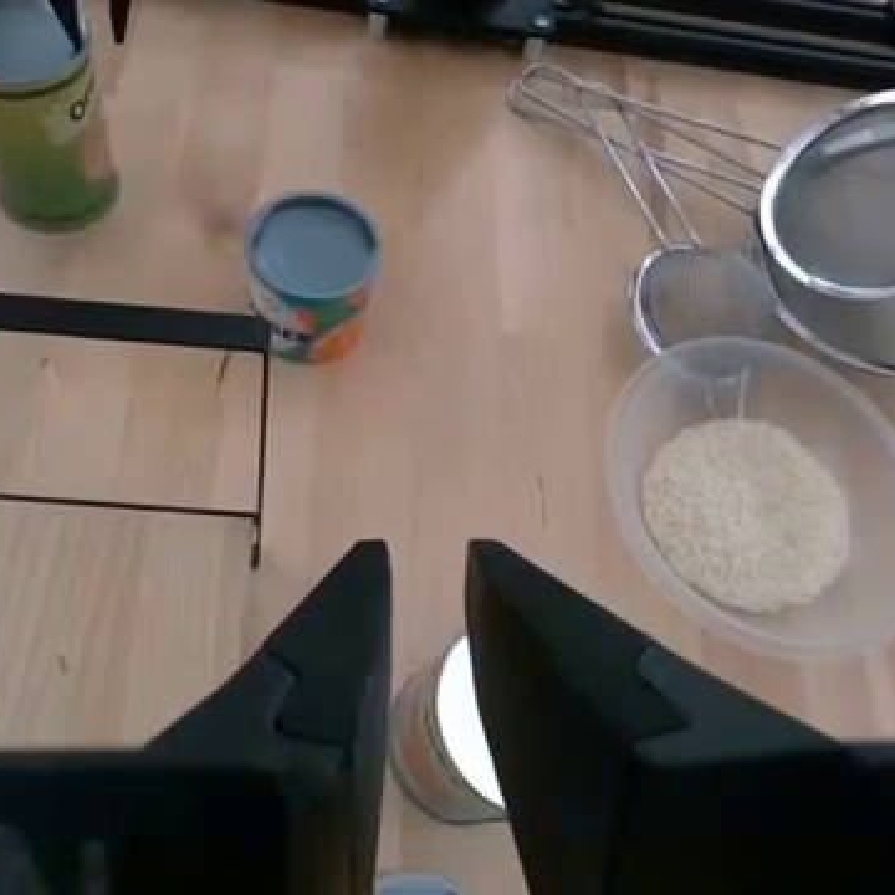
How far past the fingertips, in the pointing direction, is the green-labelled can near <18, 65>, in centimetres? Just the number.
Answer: 30
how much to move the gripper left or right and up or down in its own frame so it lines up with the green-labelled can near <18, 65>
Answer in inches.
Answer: left: 6, up: 4
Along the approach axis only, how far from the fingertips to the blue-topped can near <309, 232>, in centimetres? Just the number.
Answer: 30
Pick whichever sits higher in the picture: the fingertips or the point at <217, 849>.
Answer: the fingertips
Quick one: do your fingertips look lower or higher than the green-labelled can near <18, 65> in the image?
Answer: lower
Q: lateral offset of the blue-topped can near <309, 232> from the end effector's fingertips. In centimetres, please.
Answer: left: 4
